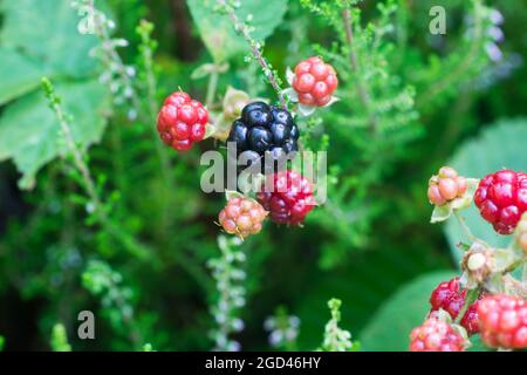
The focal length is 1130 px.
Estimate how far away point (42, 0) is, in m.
0.372
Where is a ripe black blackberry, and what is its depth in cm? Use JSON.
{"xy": [264, 136], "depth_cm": 25.6}
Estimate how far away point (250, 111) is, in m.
0.262
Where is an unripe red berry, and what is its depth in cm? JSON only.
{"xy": [182, 121], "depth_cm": 26.4}
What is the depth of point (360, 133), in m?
0.371
